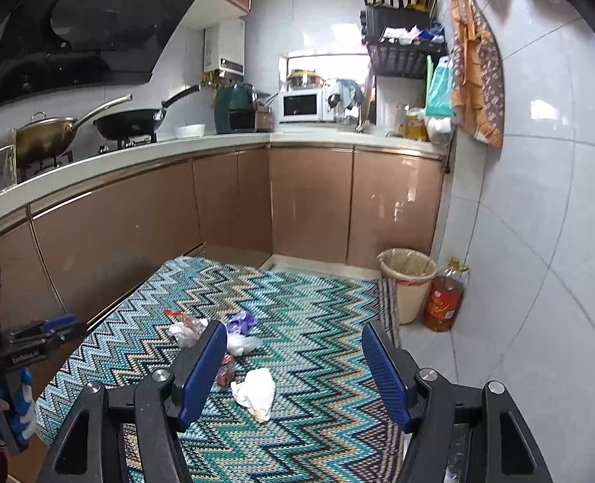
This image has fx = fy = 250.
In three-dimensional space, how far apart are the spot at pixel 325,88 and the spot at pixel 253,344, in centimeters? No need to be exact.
173 centimeters
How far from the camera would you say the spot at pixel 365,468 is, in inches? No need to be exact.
8 inches
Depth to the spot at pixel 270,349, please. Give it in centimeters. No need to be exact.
39 centimeters
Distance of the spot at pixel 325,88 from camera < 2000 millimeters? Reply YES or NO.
YES
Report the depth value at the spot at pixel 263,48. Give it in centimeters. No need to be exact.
154 centimeters
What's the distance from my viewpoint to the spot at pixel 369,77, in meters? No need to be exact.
1.40 meters
